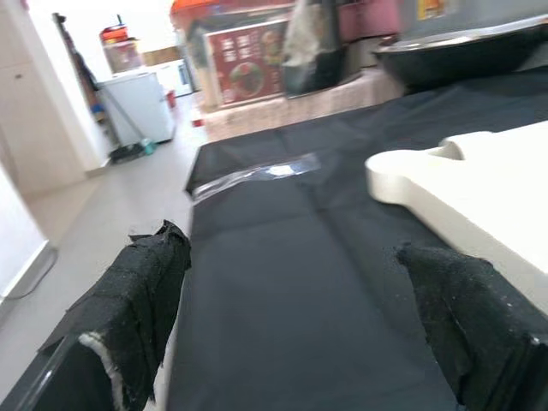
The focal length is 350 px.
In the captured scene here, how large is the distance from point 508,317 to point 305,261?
0.720 feet

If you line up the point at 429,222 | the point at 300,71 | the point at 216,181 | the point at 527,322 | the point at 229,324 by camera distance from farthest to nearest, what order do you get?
1. the point at 300,71
2. the point at 216,181
3. the point at 429,222
4. the point at 229,324
5. the point at 527,322

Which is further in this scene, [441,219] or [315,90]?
[315,90]

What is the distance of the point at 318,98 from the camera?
0.961 metres

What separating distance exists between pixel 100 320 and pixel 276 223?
0.923ft

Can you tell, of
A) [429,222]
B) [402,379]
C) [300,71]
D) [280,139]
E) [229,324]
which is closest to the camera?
[402,379]

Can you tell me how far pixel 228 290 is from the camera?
10.46 inches

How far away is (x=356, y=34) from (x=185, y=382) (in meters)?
1.038

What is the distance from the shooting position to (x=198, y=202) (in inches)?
16.70

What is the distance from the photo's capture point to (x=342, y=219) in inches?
12.82

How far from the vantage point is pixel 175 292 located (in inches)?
3.58

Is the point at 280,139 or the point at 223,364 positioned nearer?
the point at 223,364

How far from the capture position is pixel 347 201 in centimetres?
35.5

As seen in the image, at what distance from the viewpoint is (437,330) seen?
84 millimetres

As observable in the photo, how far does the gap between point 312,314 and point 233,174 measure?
0.290m

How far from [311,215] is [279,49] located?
2.313 feet

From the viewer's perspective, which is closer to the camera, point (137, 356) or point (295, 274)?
point (137, 356)

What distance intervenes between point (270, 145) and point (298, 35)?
1.552 ft

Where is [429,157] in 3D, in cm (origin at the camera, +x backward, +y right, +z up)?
(-33.3, 14.3, 4.5)

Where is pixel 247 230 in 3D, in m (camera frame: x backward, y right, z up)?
(-0.341, -0.030, -0.025)

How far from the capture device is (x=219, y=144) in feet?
2.122

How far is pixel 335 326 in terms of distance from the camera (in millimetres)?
216

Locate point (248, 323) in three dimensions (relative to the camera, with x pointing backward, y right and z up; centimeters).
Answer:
(-23.3, -2.0, -7.9)
